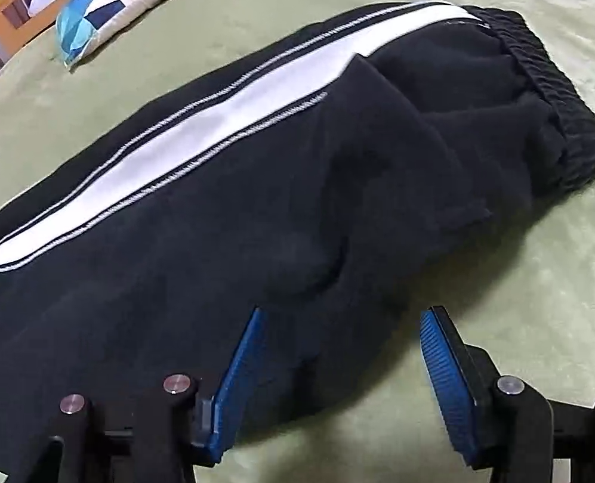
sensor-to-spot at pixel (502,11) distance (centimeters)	20
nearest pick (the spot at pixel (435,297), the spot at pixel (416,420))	spot at pixel (416,420)
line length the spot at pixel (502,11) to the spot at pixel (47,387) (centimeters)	41
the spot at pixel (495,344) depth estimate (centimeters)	15
